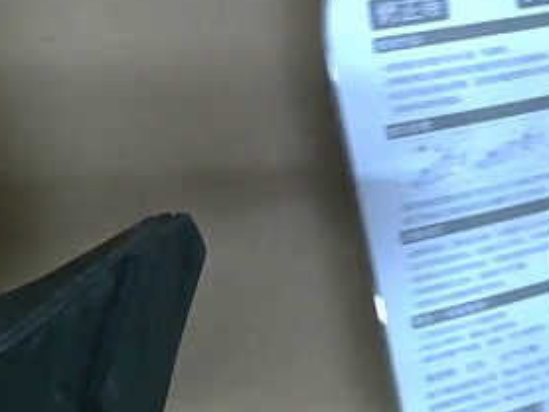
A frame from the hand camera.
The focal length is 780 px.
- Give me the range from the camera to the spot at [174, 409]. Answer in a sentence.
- In this image, the depth of the spot at [174, 409] is roughly 0.210 metres.
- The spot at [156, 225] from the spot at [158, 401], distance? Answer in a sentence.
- The spot at [156, 225] and the spot at [158, 401] are 0.030 metres apart.
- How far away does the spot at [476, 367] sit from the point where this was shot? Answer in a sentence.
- In camera coordinates, the spot at [476, 367] has a depth of 0.189 metres.
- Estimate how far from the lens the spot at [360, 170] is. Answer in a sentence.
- The spot at [360, 170] appears at a camera distance of 0.173 metres.
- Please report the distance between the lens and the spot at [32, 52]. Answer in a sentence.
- Relative to the camera, the spot at [32, 52] sits at a depth of 0.182 metres.
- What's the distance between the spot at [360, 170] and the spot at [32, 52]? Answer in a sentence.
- The segment joining the spot at [360, 170] and the spot at [32, 52] has a length of 0.078 metres.
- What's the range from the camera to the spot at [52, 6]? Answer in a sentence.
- The depth of the spot at [52, 6] is 0.180 metres.
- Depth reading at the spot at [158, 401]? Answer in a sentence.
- The distance between the lens and the spot at [158, 401] is 0.139 metres.
